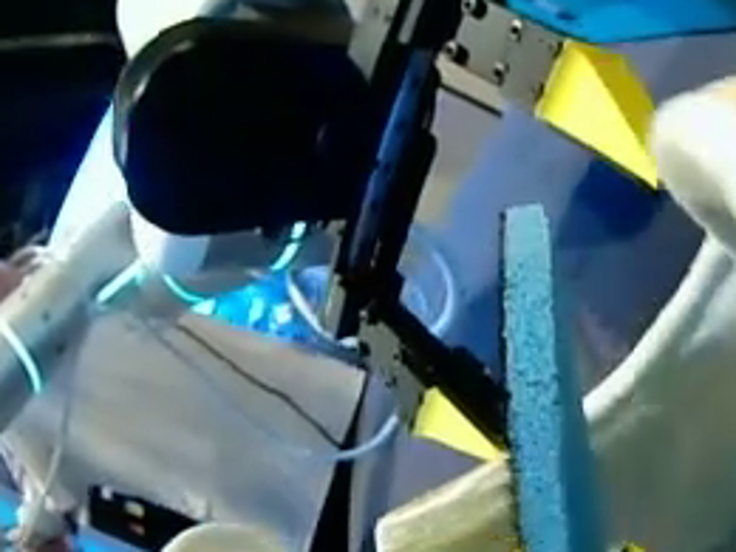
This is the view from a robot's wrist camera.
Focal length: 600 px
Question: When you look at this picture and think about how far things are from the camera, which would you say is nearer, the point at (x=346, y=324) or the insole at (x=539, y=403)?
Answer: The insole at (x=539, y=403)

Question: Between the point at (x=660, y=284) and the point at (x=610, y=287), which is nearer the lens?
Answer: The point at (x=660, y=284)

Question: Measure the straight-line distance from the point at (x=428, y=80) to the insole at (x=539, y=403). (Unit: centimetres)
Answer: About 13.6 centimetres

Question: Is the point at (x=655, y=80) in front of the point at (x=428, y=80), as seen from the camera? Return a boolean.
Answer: False

